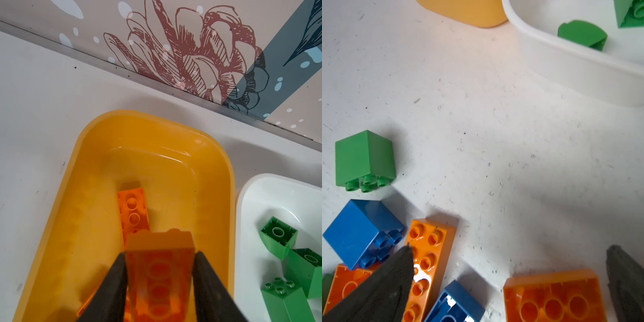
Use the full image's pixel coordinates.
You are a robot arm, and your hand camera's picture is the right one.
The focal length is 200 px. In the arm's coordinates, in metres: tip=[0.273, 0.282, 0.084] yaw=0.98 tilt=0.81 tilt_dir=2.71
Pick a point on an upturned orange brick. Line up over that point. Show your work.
Upturned orange brick: pixel (553, 299)
Where the gripper would land: (523, 238)
Error right in the picture ≈ 0.021 m
Error up in the picture ≈ -0.033 m
Picture right, in the arm's axes = (cos(yaw), sin(yaw)) = (cos(0.98), sin(0.98)) = (0.557, 0.830)
Picture up, in the arm's axes = (-sin(yaw), cos(yaw)) = (-0.830, 0.557)
Move = error right * picture right + error up * picture up = 0.021 * (0.557, 0.830) + (-0.033) * (-0.830, 0.557) = (0.039, -0.001) m
Goal = tip + move = (0.273, 0.282) + (0.039, -0.001) = (0.312, 0.281) m
Length of the move = sqrt(0.039^2 + (-0.001)^2) = 0.039 m
Already lined up (within 0.02 m)? 0.039 >= 0.02, so no
